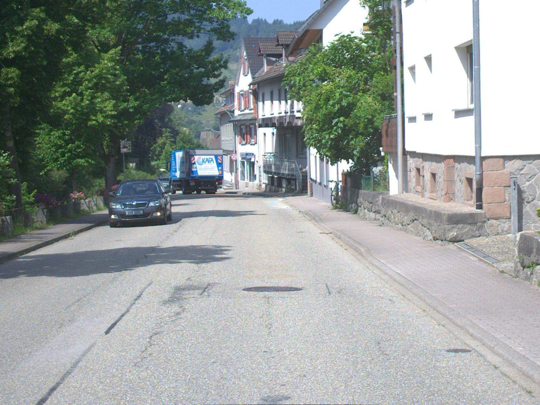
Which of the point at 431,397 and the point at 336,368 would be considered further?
the point at 336,368

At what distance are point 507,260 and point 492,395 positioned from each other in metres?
10.1

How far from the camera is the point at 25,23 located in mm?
34308

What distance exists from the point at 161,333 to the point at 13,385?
288 centimetres

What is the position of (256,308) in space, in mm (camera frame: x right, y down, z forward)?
(-159, 1237, 13572)

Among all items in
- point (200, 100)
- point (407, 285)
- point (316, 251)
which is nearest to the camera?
point (407, 285)

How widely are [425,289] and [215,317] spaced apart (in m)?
3.82

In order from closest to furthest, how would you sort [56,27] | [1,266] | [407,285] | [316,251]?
1. [407,285]
2. [1,266]
3. [316,251]
4. [56,27]

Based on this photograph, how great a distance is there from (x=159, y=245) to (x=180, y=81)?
41136 millimetres

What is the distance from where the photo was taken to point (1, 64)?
3453 cm

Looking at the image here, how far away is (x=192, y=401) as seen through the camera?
8.05 meters

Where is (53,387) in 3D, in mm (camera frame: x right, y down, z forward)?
(-1586, 1347, 8491)

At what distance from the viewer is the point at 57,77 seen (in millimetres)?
36318

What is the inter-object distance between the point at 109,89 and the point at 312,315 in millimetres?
39963

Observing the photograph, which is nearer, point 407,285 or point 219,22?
point 407,285

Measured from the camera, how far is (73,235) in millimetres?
30615

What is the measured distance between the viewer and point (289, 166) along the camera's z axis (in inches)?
2993

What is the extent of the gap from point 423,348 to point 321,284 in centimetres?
618

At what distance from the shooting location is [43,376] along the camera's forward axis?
29.4 ft

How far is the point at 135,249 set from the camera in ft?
80.9

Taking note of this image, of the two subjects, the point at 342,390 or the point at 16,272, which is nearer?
the point at 342,390

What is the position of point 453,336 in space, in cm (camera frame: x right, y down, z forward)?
(177, 129, 1114)

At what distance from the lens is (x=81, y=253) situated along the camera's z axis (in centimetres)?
2431
